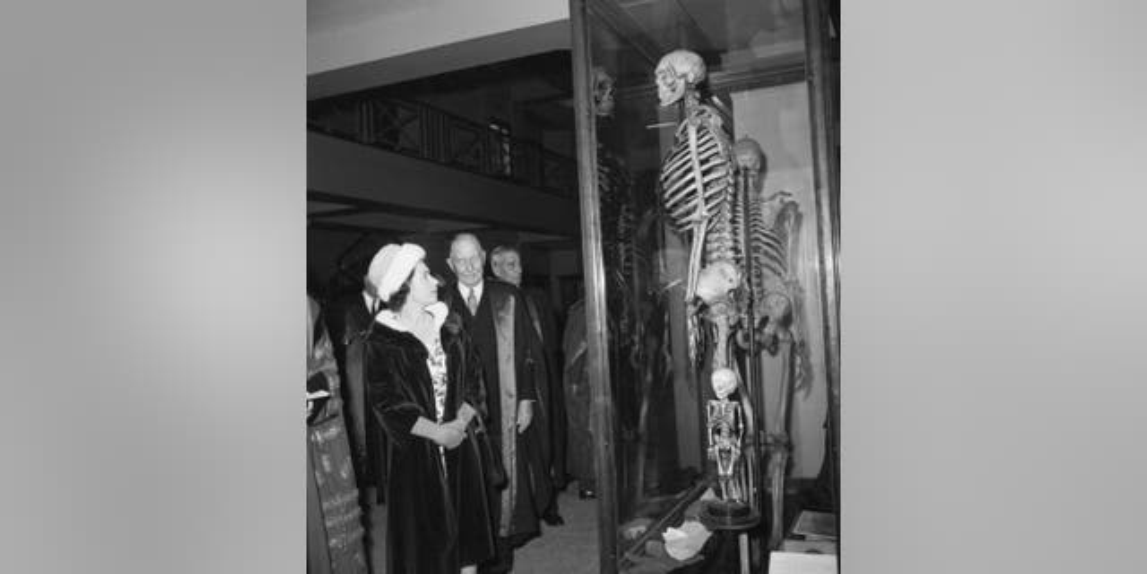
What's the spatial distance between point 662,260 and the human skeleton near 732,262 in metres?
0.30 meters.
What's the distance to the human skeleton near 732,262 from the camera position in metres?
4.24 meters.
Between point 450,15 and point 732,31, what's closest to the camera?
Point 732,31.
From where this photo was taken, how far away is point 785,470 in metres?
4.31 meters.
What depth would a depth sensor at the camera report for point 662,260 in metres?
4.33 meters.
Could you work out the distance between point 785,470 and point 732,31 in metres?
1.85 meters.
